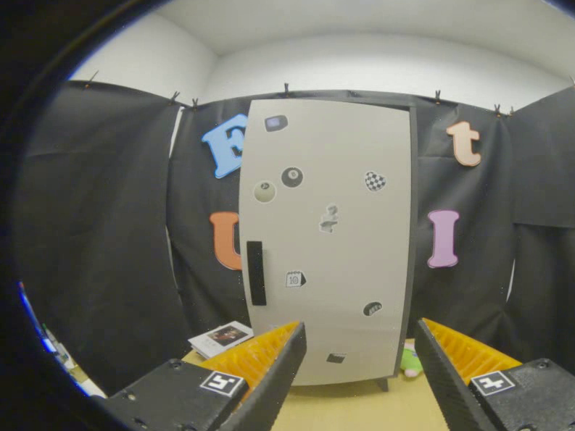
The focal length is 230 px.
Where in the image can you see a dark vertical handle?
[255,272]

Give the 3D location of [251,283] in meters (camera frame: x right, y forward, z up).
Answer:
(-0.068, 0.398, -0.135)

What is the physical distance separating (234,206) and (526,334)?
1.591 m

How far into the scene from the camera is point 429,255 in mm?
881

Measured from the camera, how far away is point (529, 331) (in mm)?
471

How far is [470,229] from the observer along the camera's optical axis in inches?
32.70

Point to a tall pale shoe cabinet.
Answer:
(328, 245)

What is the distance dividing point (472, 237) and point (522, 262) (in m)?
0.313

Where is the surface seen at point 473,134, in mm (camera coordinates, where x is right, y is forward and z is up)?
(847, 793, 490)

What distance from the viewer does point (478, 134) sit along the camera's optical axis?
2.602 feet

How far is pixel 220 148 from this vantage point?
1114 mm

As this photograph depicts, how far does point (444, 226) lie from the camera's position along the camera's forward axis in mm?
849

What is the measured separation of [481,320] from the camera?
0.760 metres

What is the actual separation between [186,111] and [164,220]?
715 millimetres

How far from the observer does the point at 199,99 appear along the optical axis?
3.984 feet

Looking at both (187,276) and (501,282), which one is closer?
(501,282)

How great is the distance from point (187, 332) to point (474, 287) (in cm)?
158.1

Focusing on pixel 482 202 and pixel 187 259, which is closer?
pixel 482 202
